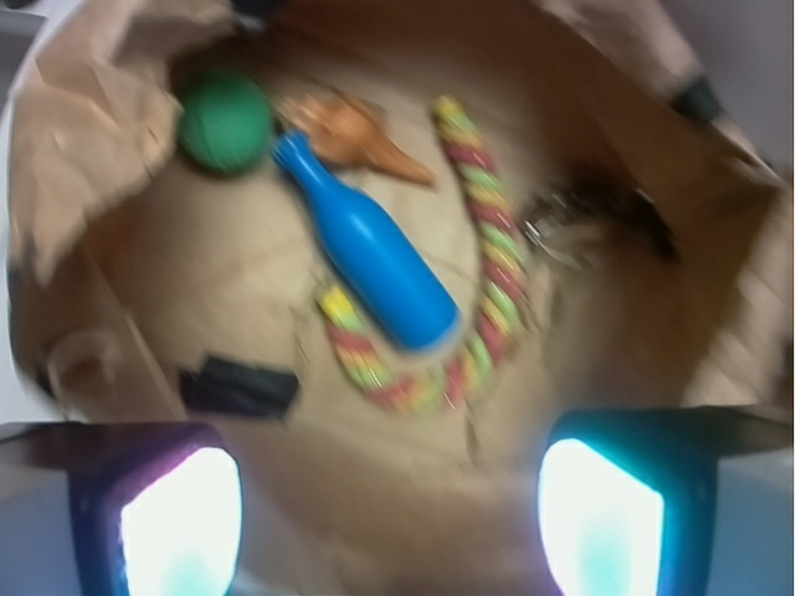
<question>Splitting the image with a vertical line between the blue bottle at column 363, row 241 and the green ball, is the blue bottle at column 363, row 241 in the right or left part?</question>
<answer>right</answer>
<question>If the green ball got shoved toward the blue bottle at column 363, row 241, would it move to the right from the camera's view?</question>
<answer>yes</answer>
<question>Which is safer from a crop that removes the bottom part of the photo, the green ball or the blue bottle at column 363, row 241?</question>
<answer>the green ball</answer>
